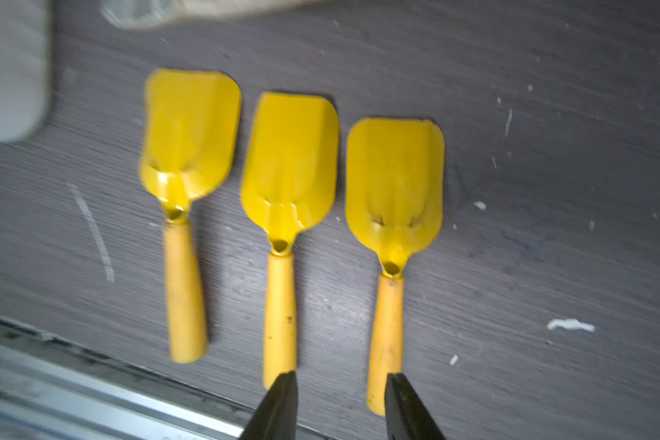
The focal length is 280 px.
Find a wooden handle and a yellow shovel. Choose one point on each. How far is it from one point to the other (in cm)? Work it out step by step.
Wooden handle: at (386, 333), depth ≈ 18.6 cm
Yellow shovel: at (192, 99), depth ≈ 18.9 cm
Difference in the image plane ≈ 19.9 cm
Depth difference = 18.9 − 18.6 = 0.3 cm
Distance = √(difference in the image plane² + depth difference²) = √(19.9² + 0.3²) = 19.9 cm
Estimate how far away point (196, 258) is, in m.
0.220
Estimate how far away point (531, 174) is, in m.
0.196
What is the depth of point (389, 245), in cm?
17.4
